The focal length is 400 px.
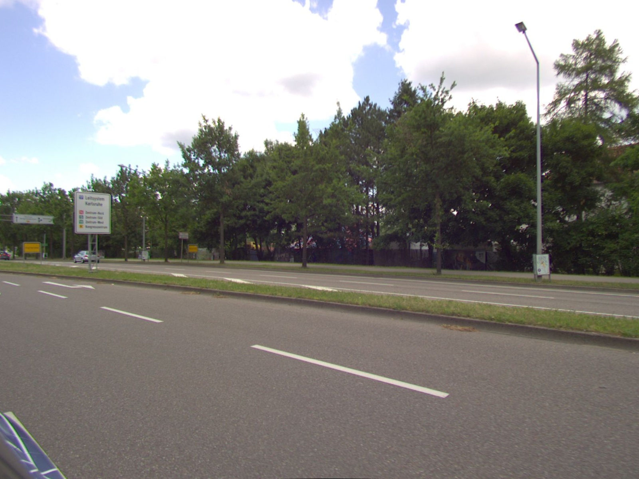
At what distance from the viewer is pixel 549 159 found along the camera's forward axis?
2344 centimetres

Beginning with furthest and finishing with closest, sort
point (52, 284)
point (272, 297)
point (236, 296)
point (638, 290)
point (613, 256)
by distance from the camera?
point (613, 256) > point (52, 284) > point (638, 290) > point (236, 296) > point (272, 297)

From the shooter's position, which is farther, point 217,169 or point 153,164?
point 153,164

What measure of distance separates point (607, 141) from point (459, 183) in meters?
11.9

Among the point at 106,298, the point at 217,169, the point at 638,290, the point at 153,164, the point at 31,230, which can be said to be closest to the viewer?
the point at 106,298

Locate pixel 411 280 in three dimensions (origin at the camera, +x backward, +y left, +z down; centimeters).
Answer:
(-1980, -463, 198)

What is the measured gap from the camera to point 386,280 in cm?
1949

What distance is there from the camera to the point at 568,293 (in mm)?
13253

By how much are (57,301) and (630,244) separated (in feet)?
86.3

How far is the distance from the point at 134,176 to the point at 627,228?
4633 centimetres

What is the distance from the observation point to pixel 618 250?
2299 centimetres

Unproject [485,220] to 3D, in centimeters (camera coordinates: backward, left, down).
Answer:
(-2365, -1001, -108)

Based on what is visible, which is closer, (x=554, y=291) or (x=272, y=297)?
(x=272, y=297)

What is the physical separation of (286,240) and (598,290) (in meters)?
31.4

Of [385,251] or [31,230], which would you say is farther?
[31,230]

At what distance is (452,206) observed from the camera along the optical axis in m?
26.0

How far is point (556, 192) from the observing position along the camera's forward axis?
75.6 ft

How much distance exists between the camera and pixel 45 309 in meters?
9.98

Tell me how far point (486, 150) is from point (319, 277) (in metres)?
10.6

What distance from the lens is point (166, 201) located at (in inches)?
1518

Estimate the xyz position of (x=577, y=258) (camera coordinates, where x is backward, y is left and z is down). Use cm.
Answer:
(-2570, -1704, 125)

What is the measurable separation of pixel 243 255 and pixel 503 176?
37341 mm

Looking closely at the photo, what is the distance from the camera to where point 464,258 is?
31.9 m
